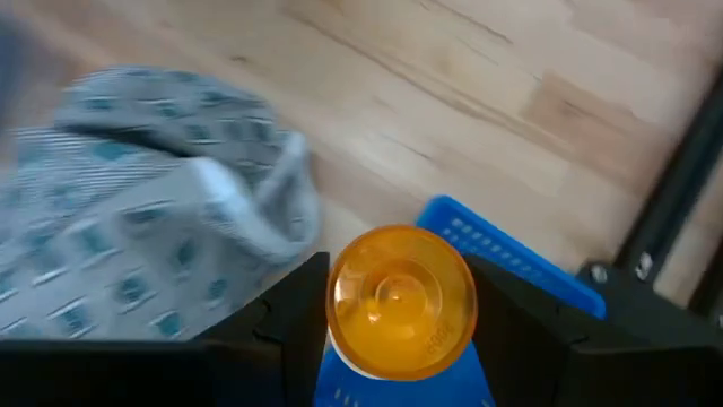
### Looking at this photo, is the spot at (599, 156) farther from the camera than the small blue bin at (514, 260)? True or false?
true

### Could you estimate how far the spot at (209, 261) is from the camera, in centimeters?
17.8

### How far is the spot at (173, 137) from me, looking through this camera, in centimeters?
18.5

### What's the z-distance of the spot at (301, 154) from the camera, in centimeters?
24.7

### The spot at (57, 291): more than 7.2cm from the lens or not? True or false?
true

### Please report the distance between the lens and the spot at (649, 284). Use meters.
0.238

